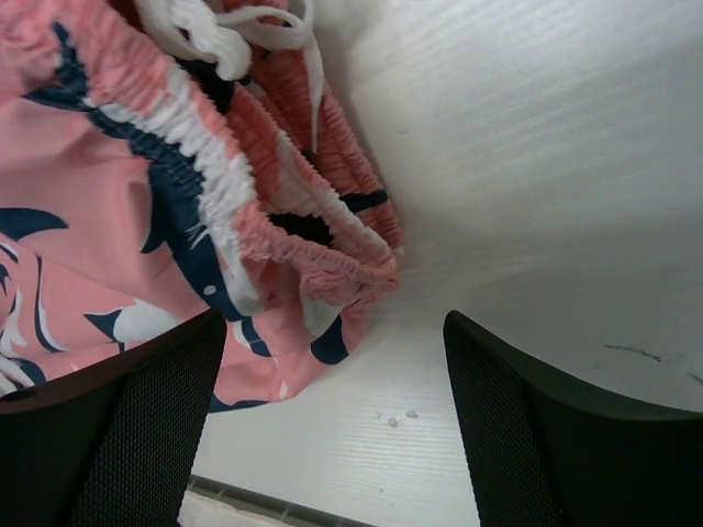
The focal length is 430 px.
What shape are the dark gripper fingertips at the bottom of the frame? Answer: tapered, with blunt tips
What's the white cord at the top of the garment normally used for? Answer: tightening the waistband
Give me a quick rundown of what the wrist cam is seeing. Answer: A crumpled pink garment with a navy and white sea-animal print lies on a pale, scuffed surface, with its gathered elastic band and white cord showing. Two dark, textured gripper fingers reach in from the bottom corners, open. The right side of the surface is mostly bare apart from a few dark marks.
Is 1 in more than the distance from the fingertips to the shorts @ <219, 187>? Answer: No.
